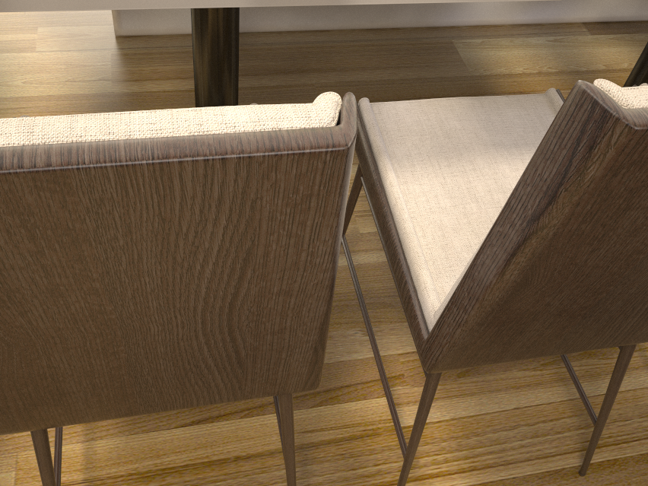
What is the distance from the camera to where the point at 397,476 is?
1262 mm

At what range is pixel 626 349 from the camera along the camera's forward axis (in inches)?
42.7

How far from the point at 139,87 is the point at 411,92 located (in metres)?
0.78

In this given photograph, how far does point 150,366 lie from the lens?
2.42ft

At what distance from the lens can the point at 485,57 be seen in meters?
2.15

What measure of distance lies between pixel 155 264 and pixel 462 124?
2.47 ft

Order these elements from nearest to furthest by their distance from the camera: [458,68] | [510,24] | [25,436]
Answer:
[25,436] < [458,68] < [510,24]

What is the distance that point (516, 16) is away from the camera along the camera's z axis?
2258 millimetres

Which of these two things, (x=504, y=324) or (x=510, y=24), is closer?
(x=504, y=324)

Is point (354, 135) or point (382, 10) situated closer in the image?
point (354, 135)

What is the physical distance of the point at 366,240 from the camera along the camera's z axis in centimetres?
161

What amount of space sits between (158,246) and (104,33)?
169 cm

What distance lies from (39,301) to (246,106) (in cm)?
25

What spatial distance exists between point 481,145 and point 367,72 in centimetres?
97

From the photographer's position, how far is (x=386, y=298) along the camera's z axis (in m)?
1.51

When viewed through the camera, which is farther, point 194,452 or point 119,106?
point 119,106

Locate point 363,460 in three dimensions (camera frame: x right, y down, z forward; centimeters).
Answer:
(7, 41, 127)

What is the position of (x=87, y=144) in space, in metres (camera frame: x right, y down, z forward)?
(-0.16, -0.07, 0.46)

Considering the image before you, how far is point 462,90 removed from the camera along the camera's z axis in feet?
6.65

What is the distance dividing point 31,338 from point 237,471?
695 millimetres

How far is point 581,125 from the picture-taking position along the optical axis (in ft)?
1.89

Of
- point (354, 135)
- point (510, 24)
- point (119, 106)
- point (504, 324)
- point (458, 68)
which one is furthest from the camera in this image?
point (510, 24)

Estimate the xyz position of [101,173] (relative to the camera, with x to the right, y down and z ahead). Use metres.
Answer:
(-0.15, -0.05, 0.45)
